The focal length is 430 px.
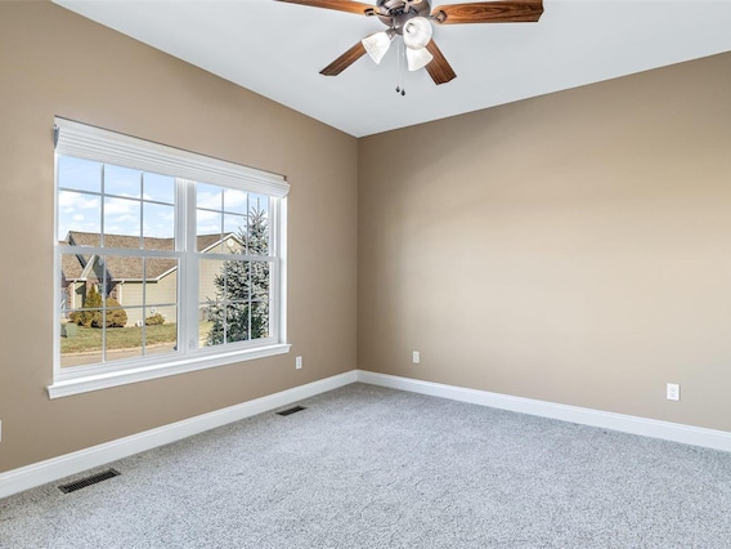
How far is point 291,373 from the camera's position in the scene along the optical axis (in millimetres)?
4096

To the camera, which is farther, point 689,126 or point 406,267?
point 406,267

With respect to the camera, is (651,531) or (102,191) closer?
(651,531)

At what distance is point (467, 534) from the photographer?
2033 millimetres

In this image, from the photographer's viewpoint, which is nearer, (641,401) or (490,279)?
(641,401)

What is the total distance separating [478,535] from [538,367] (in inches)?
80.6

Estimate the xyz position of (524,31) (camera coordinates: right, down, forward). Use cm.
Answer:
(103, -157, 280)

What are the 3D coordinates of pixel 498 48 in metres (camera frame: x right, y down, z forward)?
(0.92, -1.56, 3.00)

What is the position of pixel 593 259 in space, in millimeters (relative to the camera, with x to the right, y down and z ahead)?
(1857, -121, 3528)

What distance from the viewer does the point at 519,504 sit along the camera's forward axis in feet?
7.53

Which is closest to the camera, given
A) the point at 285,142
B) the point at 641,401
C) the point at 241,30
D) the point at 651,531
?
the point at 651,531

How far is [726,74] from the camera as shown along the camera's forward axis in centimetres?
302

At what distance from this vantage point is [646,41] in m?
2.90

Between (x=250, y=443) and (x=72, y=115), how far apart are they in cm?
241

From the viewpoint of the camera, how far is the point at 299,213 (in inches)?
165

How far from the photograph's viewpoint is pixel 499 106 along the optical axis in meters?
3.95

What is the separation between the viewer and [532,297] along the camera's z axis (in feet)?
12.5

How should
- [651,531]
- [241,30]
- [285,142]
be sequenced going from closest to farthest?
[651,531], [241,30], [285,142]

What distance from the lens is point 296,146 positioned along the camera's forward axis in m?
4.15

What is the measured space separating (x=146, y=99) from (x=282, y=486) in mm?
2669

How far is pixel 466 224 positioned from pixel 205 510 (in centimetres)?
316

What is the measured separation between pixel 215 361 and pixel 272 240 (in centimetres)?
123

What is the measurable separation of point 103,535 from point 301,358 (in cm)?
232
